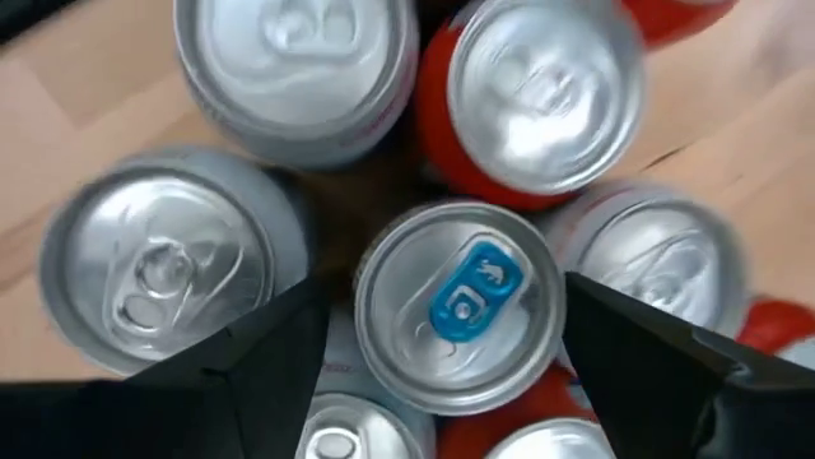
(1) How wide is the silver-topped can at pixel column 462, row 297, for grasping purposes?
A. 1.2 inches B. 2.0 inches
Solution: B.
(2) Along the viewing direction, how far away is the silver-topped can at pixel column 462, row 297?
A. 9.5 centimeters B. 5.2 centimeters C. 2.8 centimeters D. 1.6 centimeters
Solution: A.
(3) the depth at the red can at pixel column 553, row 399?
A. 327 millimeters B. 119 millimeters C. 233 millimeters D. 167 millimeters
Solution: B.
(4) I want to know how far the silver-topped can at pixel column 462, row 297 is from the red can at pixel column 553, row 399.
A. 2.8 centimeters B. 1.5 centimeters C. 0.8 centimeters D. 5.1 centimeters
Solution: D.
